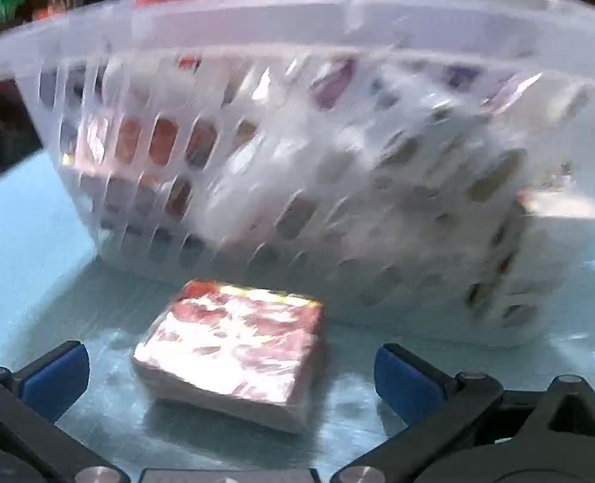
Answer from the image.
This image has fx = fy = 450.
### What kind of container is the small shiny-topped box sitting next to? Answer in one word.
Basket

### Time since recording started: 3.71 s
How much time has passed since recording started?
3.71 seconds

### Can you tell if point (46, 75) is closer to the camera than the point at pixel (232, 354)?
no

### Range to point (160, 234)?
0.193 m

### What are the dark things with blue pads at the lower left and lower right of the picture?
They are the two fingers of a gripper.

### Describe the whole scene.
A translucent white plastic basket with slotted sides, filled with assorted items, stands on a light blue surface. In front of it lies a small box with a shiny red and silvery top, between two dark gripper fingers with blue pads.

